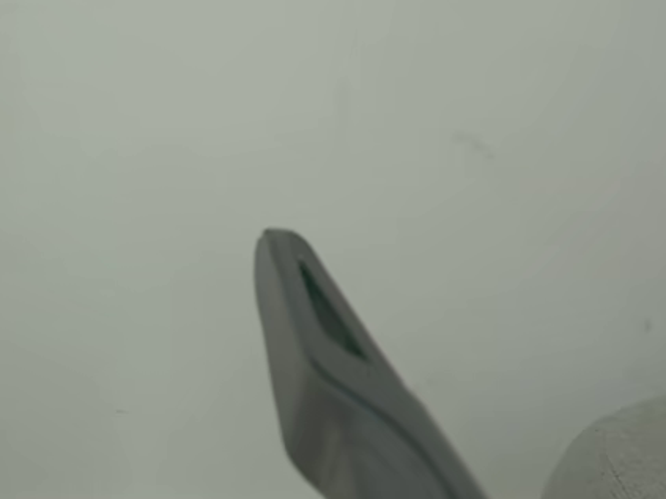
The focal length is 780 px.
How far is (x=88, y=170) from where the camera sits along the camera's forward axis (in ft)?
2.184

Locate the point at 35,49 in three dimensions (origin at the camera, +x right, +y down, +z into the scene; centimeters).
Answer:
(-25.3, -17.4, 62.4)

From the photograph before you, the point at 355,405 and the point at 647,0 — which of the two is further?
the point at 647,0

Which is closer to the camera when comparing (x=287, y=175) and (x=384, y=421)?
(x=384, y=421)

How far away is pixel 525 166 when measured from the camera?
0.685 metres

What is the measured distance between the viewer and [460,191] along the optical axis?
69.1 cm

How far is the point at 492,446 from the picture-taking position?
0.780 meters

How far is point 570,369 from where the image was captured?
29.71 inches

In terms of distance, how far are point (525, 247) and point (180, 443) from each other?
367mm

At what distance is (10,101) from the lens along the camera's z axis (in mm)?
638

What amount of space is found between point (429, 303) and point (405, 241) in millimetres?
61

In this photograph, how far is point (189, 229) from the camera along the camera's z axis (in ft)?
2.262

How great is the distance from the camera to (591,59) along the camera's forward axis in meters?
0.657

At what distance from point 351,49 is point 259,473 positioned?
418 millimetres

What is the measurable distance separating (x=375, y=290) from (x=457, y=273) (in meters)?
0.069

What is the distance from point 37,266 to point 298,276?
65.6 centimetres

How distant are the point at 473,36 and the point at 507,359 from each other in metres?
0.286

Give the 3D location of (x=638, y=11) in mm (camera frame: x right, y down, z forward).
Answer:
(223, -180, 645)

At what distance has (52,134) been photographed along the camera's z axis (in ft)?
2.139

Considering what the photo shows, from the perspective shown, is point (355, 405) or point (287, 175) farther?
point (287, 175)

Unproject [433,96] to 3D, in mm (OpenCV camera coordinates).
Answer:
(78, -124, 661)
